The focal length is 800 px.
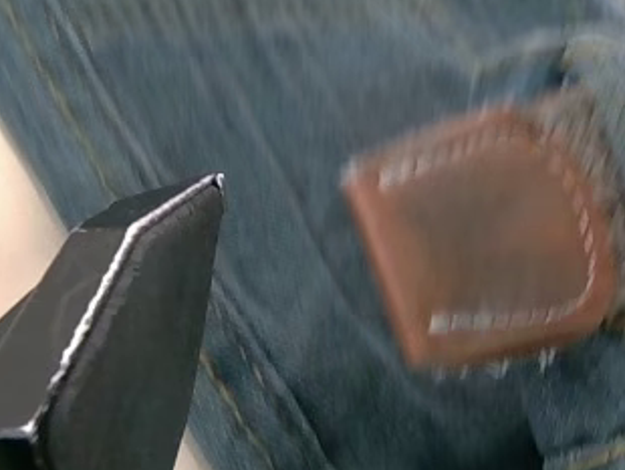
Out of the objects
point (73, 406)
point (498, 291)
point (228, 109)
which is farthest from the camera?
point (228, 109)

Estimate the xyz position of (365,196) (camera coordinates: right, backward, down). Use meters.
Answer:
(0.009, -0.127, -0.006)

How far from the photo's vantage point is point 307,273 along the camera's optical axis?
0.145m

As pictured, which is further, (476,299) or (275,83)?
(275,83)

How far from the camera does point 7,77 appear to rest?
134mm

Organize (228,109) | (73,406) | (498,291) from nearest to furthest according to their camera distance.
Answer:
(73,406) → (498,291) → (228,109)

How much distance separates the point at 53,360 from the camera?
0.067m

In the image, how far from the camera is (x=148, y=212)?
0.086 m

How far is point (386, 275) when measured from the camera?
12.5 centimetres

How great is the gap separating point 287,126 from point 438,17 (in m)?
0.100

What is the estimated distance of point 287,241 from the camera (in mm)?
147

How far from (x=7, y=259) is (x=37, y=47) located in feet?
0.129

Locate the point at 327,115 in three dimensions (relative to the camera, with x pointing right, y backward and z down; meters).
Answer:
(0.003, -0.173, -0.026)

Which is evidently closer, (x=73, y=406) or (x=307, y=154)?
(x=73, y=406)

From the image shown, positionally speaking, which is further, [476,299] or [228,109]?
[228,109]

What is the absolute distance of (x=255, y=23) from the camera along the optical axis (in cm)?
17.5

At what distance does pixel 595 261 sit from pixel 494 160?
22 mm

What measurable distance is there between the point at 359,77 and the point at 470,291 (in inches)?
3.26

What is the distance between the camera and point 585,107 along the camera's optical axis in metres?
0.117

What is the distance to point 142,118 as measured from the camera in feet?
0.474

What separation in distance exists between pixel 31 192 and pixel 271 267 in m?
0.040

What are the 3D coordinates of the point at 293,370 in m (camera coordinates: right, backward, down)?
(-0.003, -0.134, 0.022)

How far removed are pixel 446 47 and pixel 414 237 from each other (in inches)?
4.74
